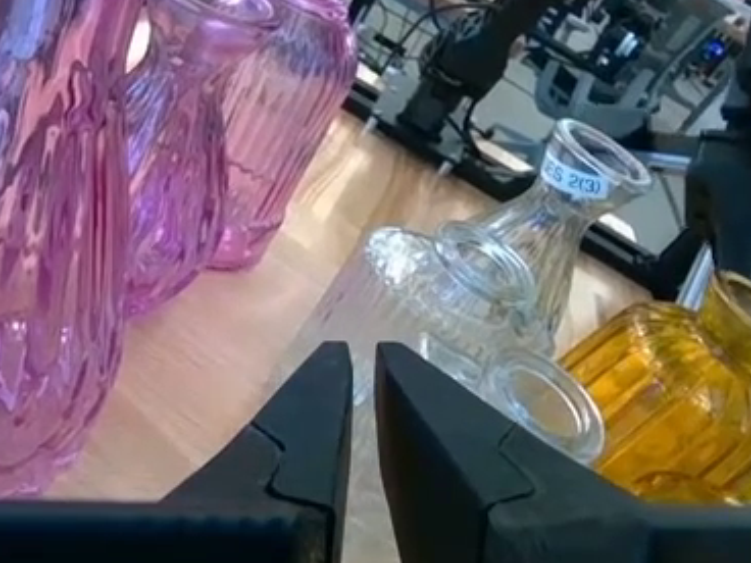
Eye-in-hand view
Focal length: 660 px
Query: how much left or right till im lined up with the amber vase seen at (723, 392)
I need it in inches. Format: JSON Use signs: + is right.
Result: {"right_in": 3.8}
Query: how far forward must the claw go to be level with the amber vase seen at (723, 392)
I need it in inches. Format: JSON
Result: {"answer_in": 2.0}
